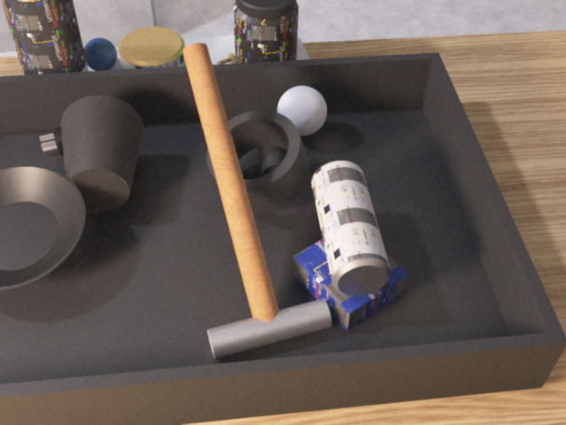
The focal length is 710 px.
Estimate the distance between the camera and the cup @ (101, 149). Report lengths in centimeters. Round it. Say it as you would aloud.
Seventy-one centimetres
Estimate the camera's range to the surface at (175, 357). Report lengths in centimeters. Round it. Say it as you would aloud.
Sixty-four centimetres
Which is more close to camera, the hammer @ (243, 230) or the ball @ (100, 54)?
The hammer
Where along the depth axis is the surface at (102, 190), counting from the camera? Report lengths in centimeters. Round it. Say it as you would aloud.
Seventy-two centimetres
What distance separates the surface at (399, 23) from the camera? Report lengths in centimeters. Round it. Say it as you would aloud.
Two hundred eighteen centimetres
